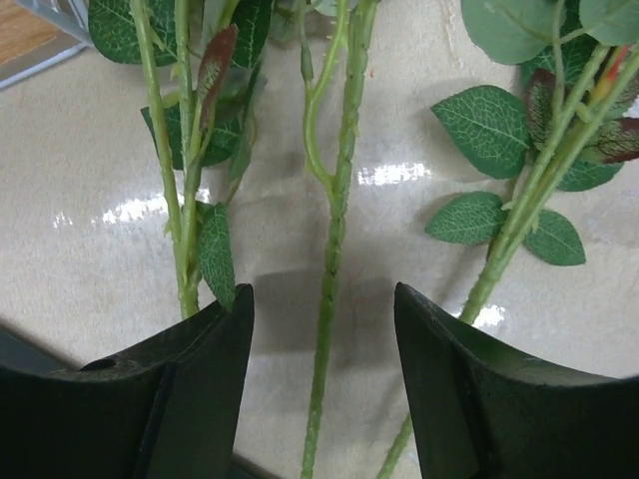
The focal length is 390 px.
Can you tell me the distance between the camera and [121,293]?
156 mm

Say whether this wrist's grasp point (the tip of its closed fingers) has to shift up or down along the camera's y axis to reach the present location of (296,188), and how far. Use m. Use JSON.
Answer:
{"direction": "up", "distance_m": 0.040}

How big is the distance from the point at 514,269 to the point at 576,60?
0.257 feet

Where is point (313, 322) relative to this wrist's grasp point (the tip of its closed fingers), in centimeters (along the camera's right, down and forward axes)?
(-0.4, 1.3, 1.0)

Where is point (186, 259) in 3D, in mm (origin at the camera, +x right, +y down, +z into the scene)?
(-44, 4, 123)

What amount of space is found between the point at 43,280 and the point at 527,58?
20.5cm

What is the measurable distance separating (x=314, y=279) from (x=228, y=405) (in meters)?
0.061

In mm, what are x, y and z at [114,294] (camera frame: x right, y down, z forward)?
(-85, 20, 156)

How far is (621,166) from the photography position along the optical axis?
0.149 metres

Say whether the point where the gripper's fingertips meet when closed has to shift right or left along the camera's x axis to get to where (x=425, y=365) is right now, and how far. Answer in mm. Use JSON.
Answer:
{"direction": "right", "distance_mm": 27}

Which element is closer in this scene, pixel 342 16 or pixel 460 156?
pixel 342 16

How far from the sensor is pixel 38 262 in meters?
0.154

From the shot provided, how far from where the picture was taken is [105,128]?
0.147 metres

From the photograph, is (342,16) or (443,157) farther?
(443,157)

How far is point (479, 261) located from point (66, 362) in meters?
0.173

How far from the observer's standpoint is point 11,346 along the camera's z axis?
156mm

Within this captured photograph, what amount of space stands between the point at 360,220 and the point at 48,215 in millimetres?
122

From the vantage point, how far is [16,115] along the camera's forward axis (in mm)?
145

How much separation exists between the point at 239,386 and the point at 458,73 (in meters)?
0.136

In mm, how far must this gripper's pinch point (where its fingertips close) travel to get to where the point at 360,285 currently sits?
17

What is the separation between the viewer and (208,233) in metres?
0.115

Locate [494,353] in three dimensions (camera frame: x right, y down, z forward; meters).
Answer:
(0.035, 0.022, 0.081)

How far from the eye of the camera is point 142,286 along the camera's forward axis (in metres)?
0.156

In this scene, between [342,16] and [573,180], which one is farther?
[573,180]

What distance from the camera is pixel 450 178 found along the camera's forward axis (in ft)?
0.500
